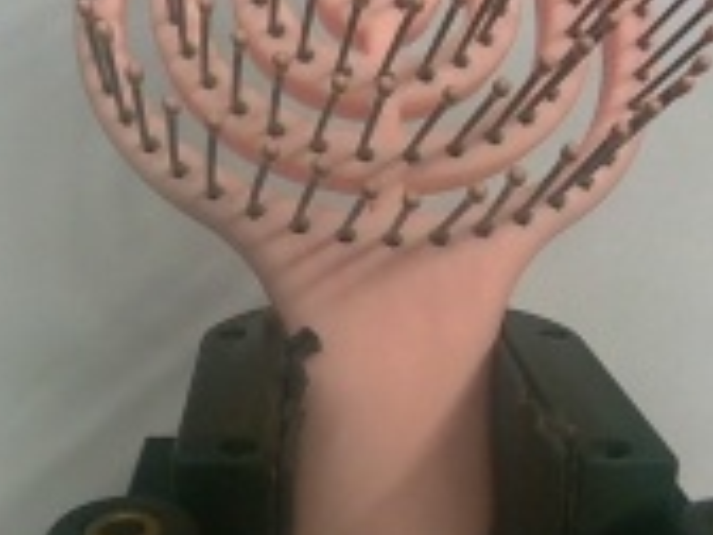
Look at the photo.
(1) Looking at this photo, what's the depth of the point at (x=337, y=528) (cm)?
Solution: 8.6
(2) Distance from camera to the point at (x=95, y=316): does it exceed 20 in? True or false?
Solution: False.
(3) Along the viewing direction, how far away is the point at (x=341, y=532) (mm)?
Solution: 86
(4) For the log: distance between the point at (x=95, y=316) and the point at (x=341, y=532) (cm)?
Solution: 11.2
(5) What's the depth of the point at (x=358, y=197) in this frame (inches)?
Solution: 3.4
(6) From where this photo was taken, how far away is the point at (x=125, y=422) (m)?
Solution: 0.174
